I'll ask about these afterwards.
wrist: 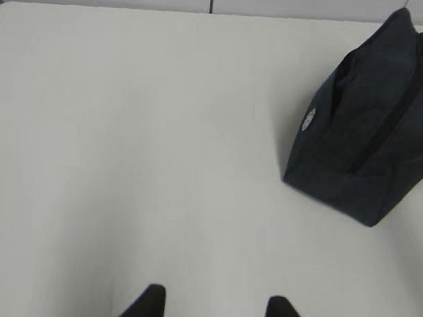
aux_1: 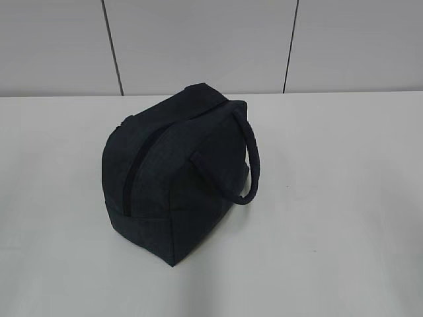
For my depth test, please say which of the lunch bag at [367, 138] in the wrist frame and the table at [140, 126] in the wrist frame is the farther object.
table
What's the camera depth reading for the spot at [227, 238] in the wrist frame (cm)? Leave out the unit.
39.6
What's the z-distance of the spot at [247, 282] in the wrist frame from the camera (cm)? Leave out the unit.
37.1
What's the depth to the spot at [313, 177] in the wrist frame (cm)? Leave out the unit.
40.2
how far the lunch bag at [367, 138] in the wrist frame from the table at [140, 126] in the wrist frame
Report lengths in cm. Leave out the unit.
28.4
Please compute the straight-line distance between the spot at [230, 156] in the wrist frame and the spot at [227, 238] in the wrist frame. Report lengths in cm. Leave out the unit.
11.3
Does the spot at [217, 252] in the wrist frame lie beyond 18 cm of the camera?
Yes
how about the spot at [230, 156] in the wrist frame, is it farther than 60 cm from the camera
No
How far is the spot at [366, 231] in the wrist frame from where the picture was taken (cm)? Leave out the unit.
41.8
